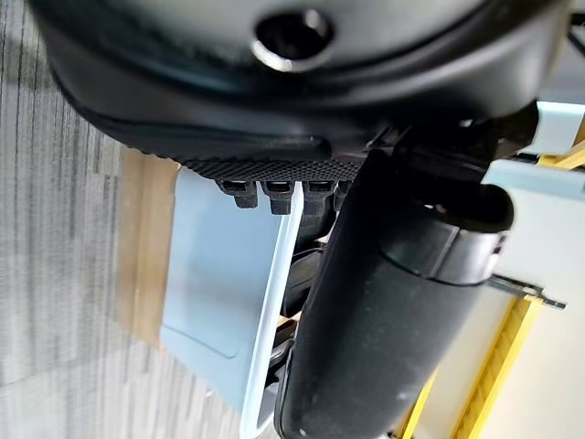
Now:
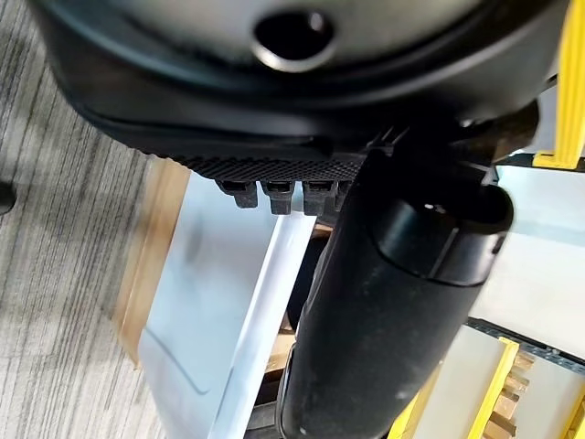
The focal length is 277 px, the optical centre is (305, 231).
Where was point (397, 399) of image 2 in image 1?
on the gripper
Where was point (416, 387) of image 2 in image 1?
on the gripper
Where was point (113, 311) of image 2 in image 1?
[117, 314]
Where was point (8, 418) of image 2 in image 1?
[55, 412]
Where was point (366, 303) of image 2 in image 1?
on the gripper
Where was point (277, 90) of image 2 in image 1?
on the gripper
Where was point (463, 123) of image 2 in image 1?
on the gripper
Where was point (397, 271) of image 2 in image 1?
on the gripper
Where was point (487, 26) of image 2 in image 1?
on the gripper
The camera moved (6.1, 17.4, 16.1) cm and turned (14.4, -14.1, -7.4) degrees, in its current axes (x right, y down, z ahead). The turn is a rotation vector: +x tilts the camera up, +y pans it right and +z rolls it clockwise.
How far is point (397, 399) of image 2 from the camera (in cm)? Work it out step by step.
Match in image 1: it moves with the camera, so can't triangulate
Estimated depth ≈ 6.9 cm
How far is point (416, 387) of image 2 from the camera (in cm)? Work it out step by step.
Match in image 1: it moves with the camera, so can't triangulate
Estimated depth ≈ 6.8 cm
